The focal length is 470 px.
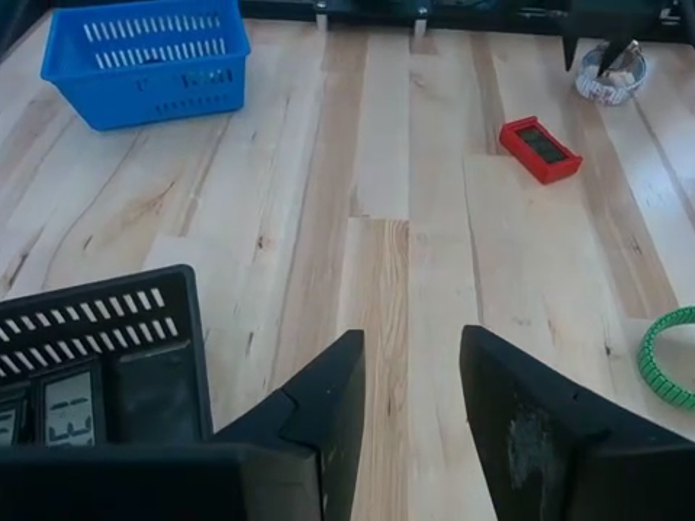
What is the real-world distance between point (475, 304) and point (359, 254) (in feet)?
0.28

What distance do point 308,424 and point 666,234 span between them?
361mm

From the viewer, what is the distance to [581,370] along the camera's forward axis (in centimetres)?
26.6

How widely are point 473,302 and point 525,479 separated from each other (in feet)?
0.76

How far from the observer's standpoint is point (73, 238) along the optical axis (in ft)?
1.10

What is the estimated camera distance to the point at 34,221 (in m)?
0.34

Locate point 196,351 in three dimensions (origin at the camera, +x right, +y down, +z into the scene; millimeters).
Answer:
(-70, 43, 222)

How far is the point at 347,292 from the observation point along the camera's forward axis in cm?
30.3

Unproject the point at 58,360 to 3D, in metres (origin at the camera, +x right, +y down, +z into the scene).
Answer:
(-0.157, 0.055, 0.264)

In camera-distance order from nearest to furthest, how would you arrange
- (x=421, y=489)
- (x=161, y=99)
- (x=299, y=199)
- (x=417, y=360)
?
(x=421, y=489) → (x=417, y=360) → (x=299, y=199) → (x=161, y=99)

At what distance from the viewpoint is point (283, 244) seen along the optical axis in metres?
0.33

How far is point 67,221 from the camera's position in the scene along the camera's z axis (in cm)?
34.4

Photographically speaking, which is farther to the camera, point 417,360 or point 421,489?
point 417,360

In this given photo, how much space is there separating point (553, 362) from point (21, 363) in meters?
0.30

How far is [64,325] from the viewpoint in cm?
24.9

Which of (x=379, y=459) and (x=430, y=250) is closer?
(x=379, y=459)

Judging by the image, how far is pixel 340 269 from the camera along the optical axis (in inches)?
12.41

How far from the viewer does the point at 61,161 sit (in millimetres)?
384

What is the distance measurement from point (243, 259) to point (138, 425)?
11.9 centimetres

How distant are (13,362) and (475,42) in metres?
0.49

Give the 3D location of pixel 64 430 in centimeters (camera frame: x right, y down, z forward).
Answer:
(-13.9, 8.4, 23.8)

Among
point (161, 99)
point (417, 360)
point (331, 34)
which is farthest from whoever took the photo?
point (331, 34)
